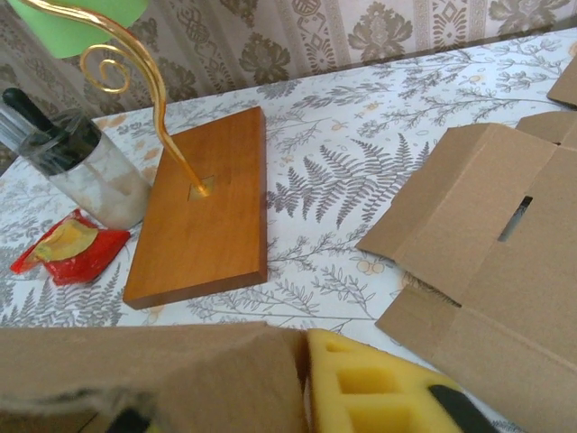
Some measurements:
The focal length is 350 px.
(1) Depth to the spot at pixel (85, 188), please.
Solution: Approx. 31.6 centimetres.
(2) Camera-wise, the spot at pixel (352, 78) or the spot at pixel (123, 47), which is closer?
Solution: The spot at pixel (123, 47).
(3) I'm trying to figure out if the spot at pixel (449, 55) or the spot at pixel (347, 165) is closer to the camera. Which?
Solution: The spot at pixel (347, 165).
